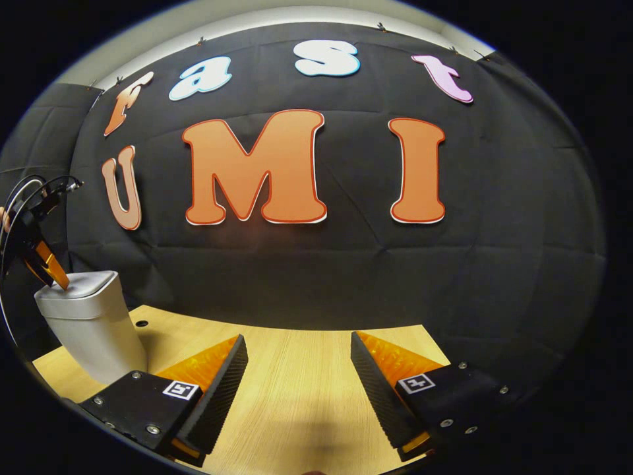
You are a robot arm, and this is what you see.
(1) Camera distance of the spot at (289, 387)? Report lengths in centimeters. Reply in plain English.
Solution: The distance between the lens and the spot at (289, 387) is 34.9 centimeters.
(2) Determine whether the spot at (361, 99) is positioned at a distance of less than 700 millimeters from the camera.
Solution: yep
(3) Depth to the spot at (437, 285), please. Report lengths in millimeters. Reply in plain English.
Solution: The spot at (437, 285) lies at roughly 530 millimeters from the camera.
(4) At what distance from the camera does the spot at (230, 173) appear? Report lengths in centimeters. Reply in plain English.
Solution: Seen from the camera, the spot at (230, 173) lies at a depth of 44.9 centimeters.
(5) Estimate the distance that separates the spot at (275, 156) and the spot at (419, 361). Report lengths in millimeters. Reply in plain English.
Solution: Between the spot at (275, 156) and the spot at (419, 361), the distance is 473 millimeters.
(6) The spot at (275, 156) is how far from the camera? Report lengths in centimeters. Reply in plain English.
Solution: The spot at (275, 156) is at a depth of 43.7 centimeters.
